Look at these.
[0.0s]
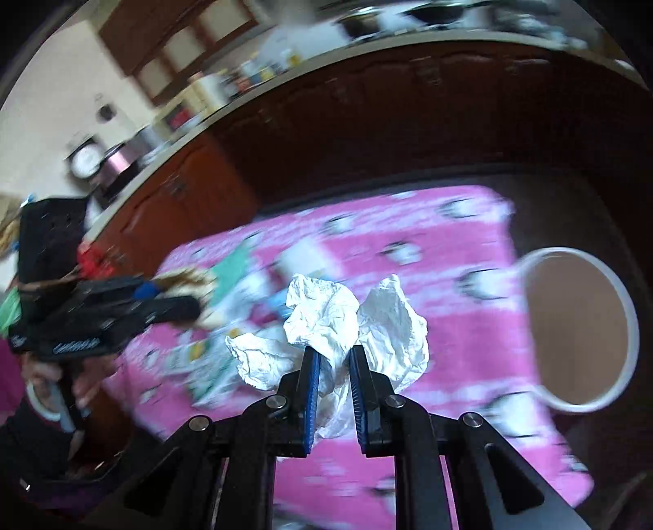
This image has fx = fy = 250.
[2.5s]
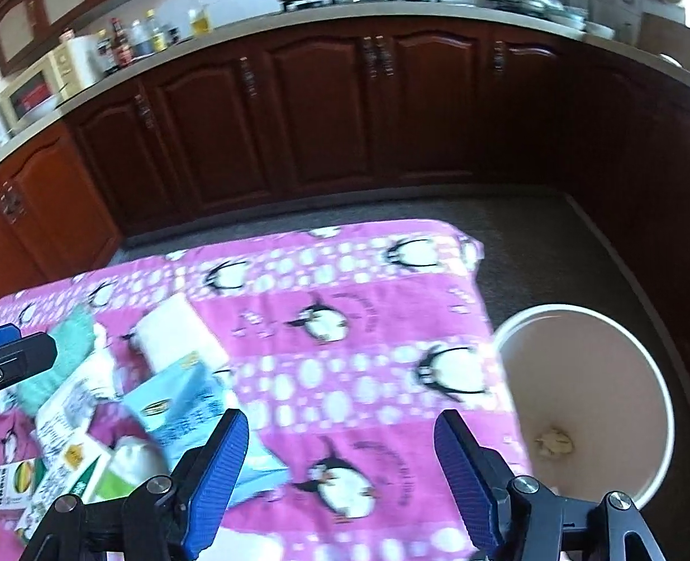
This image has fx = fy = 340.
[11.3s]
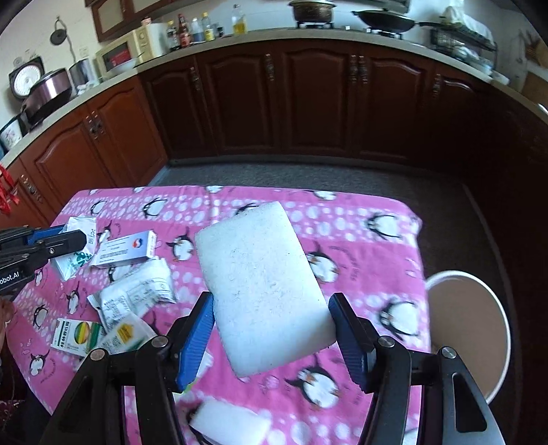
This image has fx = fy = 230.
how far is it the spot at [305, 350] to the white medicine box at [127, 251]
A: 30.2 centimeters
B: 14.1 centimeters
A
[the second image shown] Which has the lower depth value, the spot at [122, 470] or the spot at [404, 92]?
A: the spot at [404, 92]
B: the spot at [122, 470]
B
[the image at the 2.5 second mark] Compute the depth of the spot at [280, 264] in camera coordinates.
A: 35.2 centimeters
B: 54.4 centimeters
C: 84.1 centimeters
A
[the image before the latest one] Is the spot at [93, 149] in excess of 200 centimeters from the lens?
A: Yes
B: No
B
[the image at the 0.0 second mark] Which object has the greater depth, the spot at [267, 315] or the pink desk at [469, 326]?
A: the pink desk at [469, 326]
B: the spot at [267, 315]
B
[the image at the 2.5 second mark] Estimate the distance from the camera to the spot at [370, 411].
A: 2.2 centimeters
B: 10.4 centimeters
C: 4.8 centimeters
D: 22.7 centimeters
D
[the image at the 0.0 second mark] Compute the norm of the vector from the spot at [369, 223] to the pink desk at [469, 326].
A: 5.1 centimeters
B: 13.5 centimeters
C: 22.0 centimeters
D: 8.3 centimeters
C
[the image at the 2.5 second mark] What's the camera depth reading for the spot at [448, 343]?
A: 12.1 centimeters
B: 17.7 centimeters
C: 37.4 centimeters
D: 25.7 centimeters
D
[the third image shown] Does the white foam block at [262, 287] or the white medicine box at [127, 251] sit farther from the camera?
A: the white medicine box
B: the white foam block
A
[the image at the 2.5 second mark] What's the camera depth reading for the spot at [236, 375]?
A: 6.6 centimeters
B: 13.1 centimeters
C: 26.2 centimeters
C
